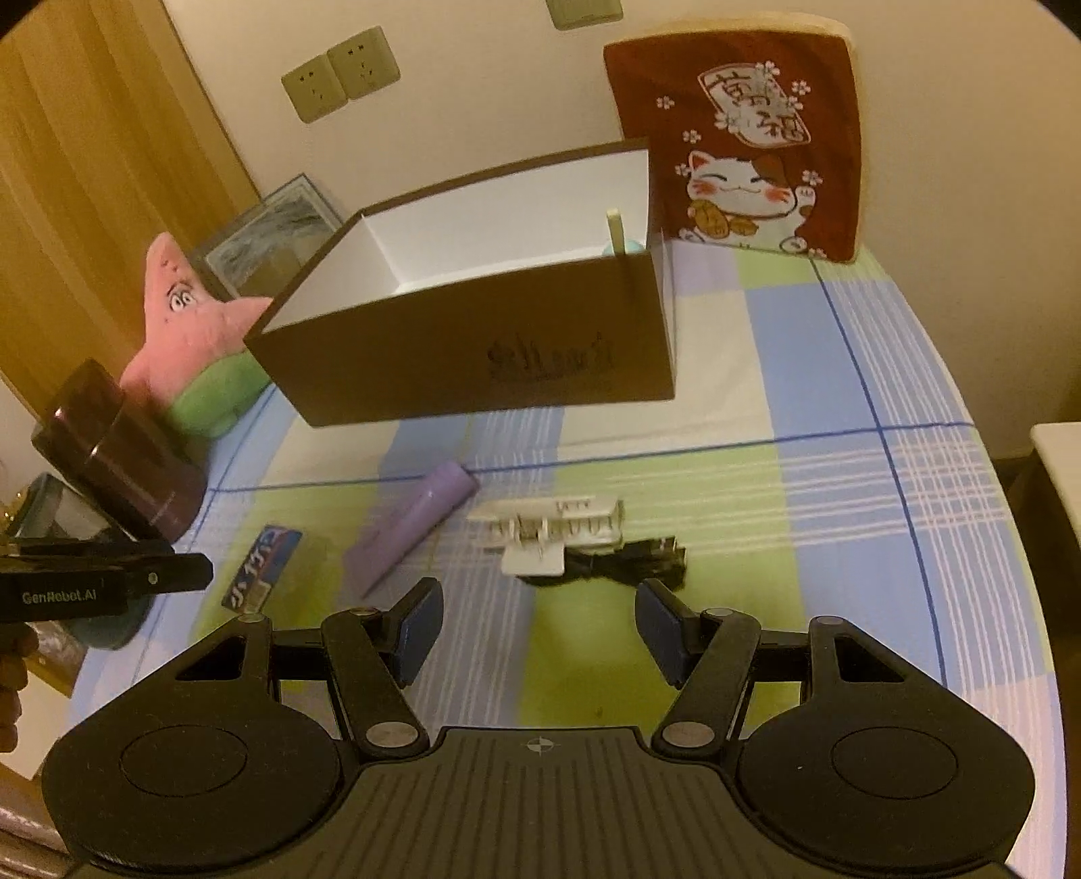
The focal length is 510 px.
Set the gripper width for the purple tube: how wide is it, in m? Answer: 0.032
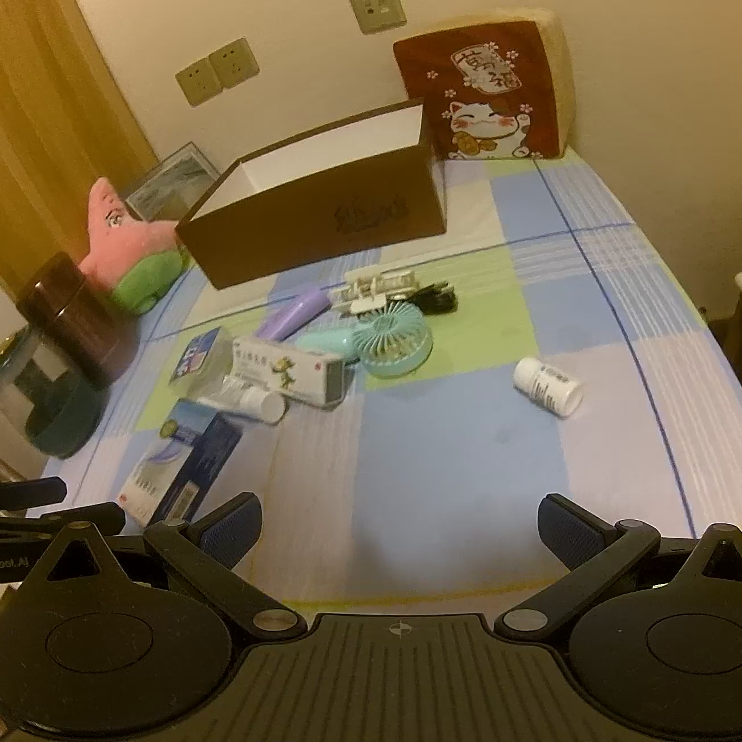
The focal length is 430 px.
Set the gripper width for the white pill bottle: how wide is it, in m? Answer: 0.029
